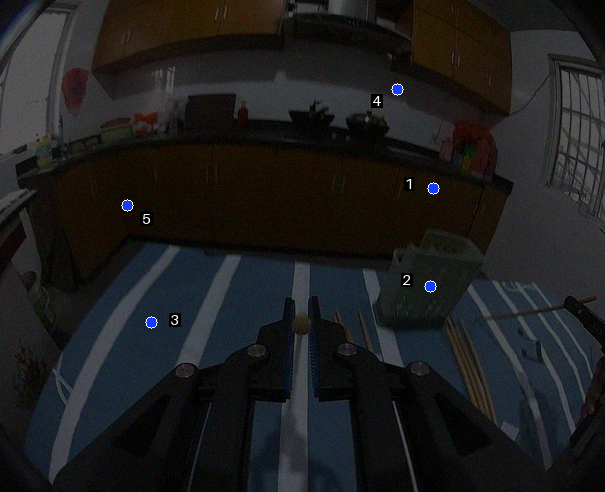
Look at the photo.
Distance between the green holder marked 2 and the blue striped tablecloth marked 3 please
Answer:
0.40 m
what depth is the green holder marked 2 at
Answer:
0.29 m
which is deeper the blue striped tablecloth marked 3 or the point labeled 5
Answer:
the point labeled 5
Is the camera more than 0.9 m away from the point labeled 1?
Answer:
yes
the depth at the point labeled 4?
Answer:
1.52 m
